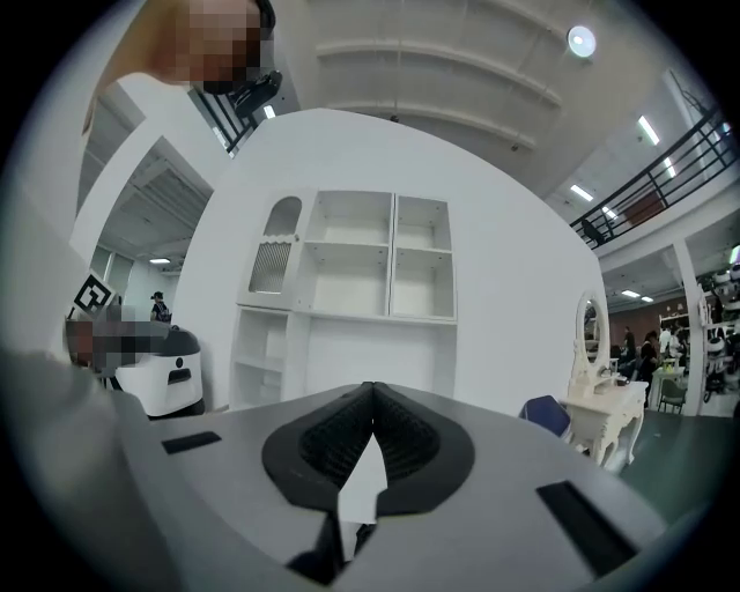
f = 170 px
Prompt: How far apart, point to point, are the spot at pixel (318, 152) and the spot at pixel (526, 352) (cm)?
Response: 219.5

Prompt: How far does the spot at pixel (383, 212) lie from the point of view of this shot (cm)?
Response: 96.9

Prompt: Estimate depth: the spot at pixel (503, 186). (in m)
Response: 1.161

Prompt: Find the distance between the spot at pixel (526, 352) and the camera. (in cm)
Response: 87.7

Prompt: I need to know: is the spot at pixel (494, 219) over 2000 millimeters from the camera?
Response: no

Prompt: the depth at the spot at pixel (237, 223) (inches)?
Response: 42.4

